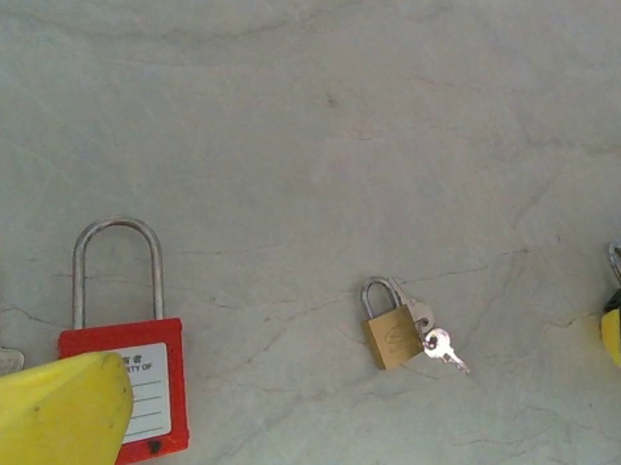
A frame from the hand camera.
**Question:** When rendering a z-buffer whose values increase with distance from the camera, which has the smaller value, the small key @ 438,341 or the red padlock @ 148,347?
**Answer:** the red padlock

**Question:** Suppose a pointer is wrongly resting on the small key @ 438,341 instead of the red padlock @ 148,347. To fix it, should it slide right or left in the picture?
**Answer:** left

**Question:** If a scanner read the photo column by column starting from the left, which would it reach first: the red padlock @ 148,347 or the small key @ 438,341?
**Answer:** the red padlock

**Question:** If a depth image from this camera shows near things brighter, would the red padlock @ 148,347 appear brighter than the small key @ 438,341?
**Answer:** yes

